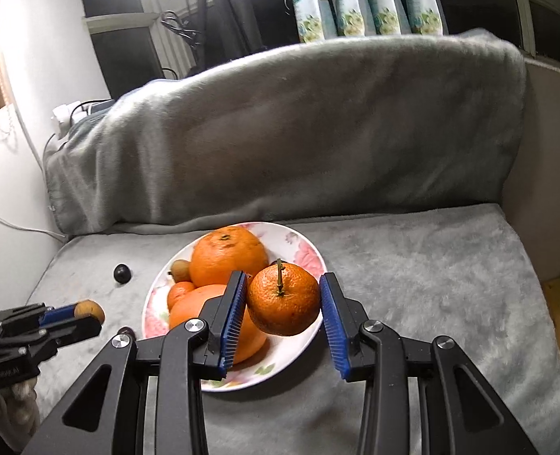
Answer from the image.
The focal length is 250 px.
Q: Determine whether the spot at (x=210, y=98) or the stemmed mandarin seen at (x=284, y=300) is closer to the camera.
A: the stemmed mandarin seen at (x=284, y=300)
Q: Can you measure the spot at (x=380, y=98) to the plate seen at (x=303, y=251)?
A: 16.2 centimeters
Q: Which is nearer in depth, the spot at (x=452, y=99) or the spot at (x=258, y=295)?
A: the spot at (x=258, y=295)
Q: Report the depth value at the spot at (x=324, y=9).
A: 26.2 centimeters
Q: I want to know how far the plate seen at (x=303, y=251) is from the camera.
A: 22.8 centimeters
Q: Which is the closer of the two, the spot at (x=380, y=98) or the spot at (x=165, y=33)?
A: the spot at (x=380, y=98)
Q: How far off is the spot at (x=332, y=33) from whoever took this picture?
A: 29.5 centimeters
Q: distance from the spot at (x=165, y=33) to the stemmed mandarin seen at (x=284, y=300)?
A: 116.5 centimeters
